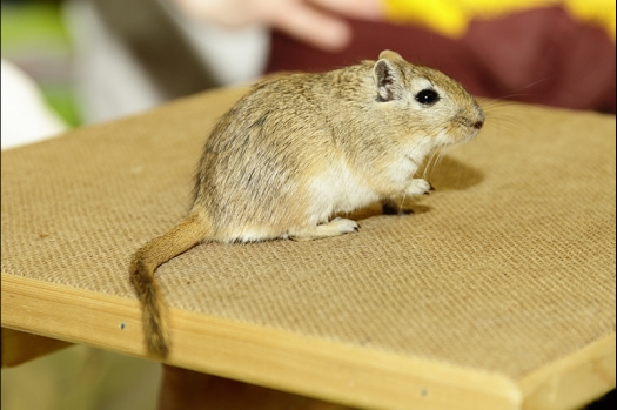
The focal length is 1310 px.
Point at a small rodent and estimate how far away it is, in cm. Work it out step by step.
Pixel: (310, 160)
Endpoints: (131, 269), (451, 79)
Size in pixels = sqrt((451 - 131)**2 + (269 - 79)**2) = 372 px
True size ~ 11.8 cm
Depth = focal length * true size / size in pixels = 1310 * 11.8 / 372 = 41.6 cm
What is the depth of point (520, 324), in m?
0.364
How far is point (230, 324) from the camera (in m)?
0.370
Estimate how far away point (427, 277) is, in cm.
39.2
